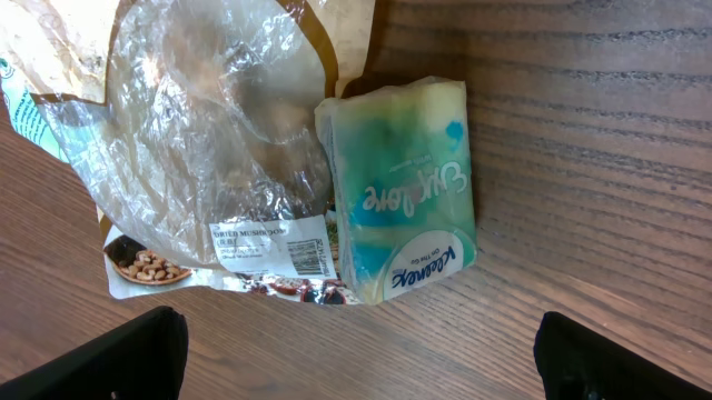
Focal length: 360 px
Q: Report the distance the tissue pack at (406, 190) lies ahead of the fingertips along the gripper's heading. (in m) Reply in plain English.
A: Along where the gripper points, the separation between its tips and the tissue pack at (406, 190) is 0.041 m.
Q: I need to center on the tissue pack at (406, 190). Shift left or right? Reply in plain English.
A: Aligning the TCP with the tissue pack at (406, 190) requires a shift to the right.
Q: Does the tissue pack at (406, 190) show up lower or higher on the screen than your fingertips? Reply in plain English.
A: In the picture, the tissue pack at (406, 190) appears higher than the fingertips.
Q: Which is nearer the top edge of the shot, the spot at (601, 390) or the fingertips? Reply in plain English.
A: The fingertips are nearer the top of the shot than the spot at (601, 390).
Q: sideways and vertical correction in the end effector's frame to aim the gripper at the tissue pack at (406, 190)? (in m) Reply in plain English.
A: To line the gripper up with the tissue pack at (406, 190) in its own frame, it should move 0.018 m to the right and 0.021 m up.
